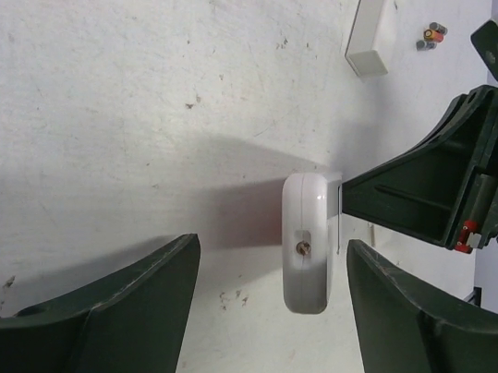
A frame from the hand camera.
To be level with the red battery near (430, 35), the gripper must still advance 324 millimeters.
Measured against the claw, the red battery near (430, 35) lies right.
